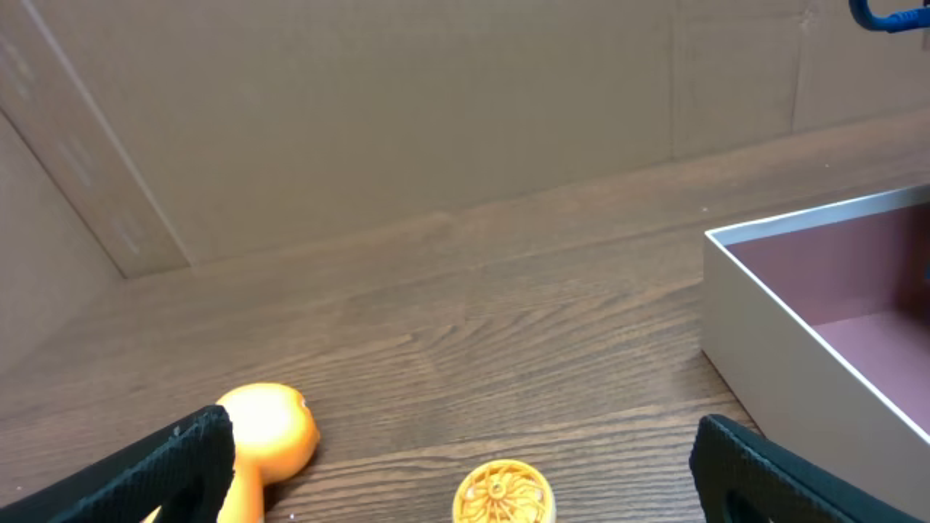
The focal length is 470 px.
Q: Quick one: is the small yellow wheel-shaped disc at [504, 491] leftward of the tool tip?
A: No.
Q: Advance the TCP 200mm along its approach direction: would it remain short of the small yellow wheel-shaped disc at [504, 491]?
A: No.
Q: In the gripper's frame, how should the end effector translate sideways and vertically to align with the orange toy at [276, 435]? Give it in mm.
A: It's 113mm to the left and 143mm down in the gripper's frame.
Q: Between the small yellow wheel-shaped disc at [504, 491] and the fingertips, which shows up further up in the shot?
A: In the shot, the fingertips appear further up.
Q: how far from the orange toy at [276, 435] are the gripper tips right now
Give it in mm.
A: It measures 227mm.
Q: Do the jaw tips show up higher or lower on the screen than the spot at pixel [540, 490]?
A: In the picture, the jaw tips appear higher than the spot at pixel [540, 490].
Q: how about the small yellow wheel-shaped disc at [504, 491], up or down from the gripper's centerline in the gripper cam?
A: Needs to go down.
